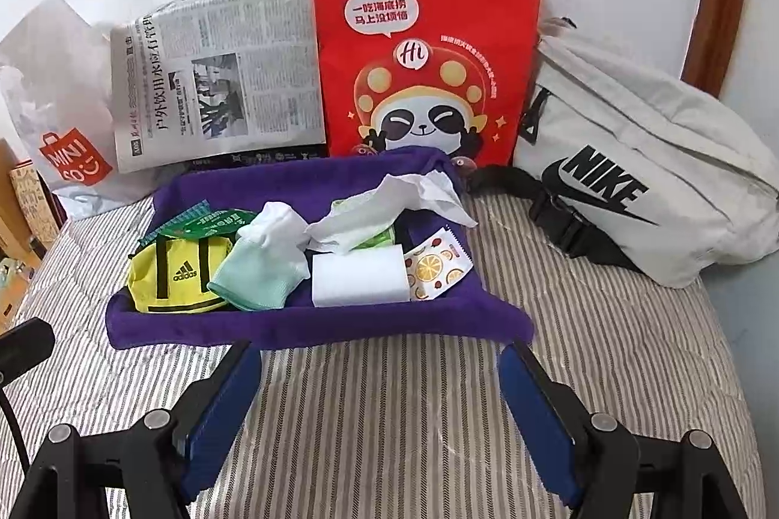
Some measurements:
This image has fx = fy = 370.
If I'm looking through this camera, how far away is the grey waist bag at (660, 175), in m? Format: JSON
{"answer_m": 0.284}
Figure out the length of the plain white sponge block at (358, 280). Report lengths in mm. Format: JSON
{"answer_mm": 79}
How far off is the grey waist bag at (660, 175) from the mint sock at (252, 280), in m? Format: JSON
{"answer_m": 0.402}
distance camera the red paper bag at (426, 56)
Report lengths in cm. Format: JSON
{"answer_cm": 34.8}
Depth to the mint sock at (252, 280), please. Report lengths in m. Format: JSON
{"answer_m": 0.304}
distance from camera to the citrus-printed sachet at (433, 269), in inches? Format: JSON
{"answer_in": 12.9}
